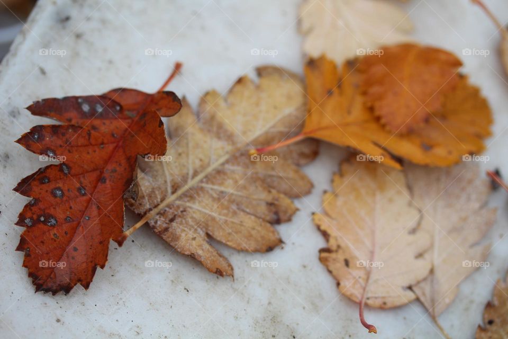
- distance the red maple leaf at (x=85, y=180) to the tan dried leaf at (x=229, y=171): 5.1 cm.
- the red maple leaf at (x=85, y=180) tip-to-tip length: 8.8 cm.
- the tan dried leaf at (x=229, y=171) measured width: 5.4 cm.
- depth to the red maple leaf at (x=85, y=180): 21.3 cm.
